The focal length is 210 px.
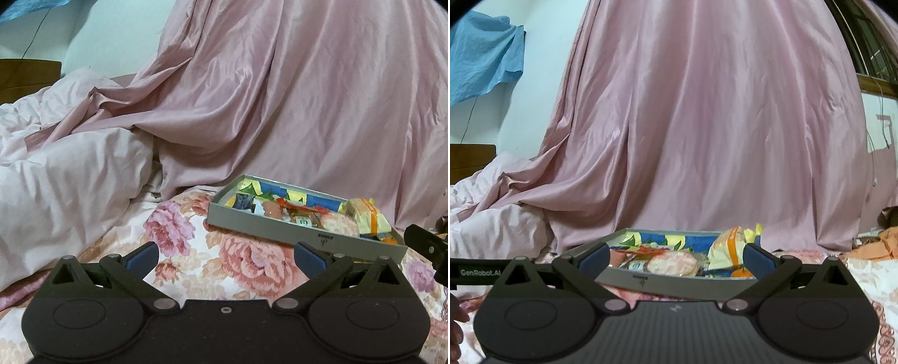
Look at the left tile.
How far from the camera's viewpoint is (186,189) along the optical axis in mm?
494

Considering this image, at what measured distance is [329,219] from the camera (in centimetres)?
31.1

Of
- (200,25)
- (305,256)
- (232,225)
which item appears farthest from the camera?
(200,25)

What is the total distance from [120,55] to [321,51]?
0.840m

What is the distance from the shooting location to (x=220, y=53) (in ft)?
1.639

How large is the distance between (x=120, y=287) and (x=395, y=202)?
2.734 ft

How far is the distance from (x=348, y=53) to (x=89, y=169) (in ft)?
2.420

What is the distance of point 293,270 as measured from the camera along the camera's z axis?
0.313 meters

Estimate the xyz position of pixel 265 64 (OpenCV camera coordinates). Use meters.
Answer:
(0.101, -0.337, 0.467)

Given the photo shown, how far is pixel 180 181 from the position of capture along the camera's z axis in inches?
18.73

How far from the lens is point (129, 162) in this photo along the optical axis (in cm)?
37.0

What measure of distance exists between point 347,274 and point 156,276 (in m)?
0.283

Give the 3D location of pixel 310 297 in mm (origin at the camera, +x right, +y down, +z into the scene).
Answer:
(29, 36, 61)

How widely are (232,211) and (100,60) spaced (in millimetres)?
1034

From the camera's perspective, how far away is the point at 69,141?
0.261 meters

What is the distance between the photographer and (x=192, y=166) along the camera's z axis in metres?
0.514

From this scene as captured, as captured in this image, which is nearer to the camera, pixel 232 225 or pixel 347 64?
pixel 232 225

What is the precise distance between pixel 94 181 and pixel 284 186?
0.440m

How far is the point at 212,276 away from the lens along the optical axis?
312 millimetres

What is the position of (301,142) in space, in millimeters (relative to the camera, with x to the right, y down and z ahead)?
(227, -152, 589)

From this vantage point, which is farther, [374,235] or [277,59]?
[277,59]

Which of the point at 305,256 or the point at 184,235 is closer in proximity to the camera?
the point at 305,256

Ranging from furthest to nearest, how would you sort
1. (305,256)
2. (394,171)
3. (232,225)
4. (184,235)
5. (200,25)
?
(394,171) > (200,25) > (184,235) > (232,225) > (305,256)
